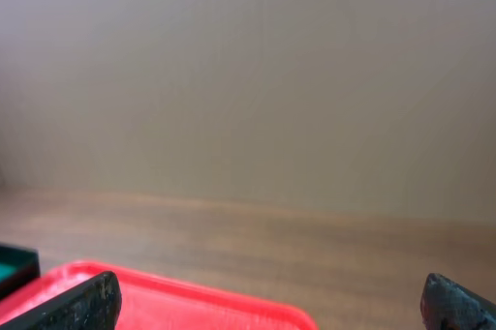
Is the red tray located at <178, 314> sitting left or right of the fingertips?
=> Left.
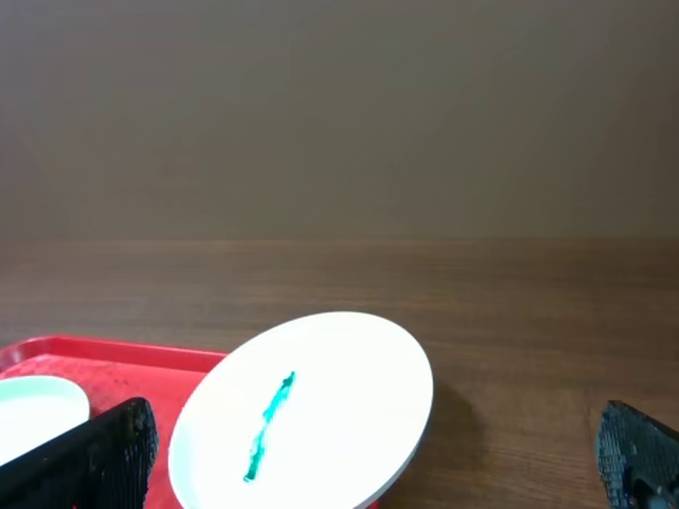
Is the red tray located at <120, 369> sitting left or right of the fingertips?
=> Left.
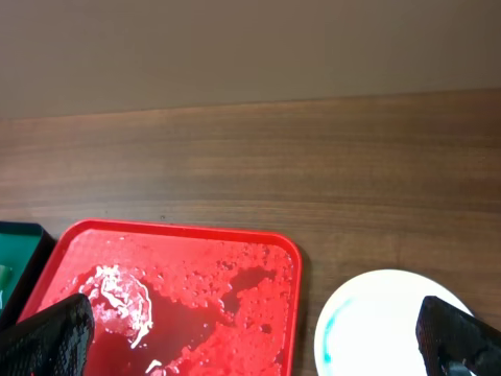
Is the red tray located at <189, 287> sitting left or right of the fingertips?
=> Left.
